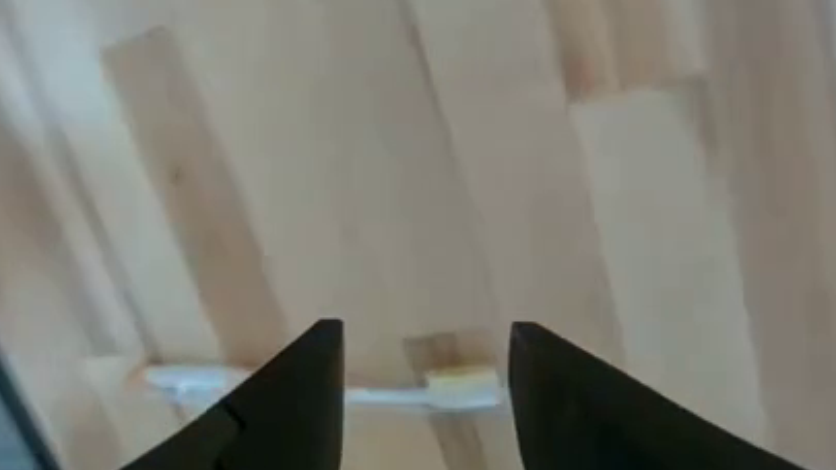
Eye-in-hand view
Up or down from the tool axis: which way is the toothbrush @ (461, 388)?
Down.
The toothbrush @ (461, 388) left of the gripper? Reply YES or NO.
NO.
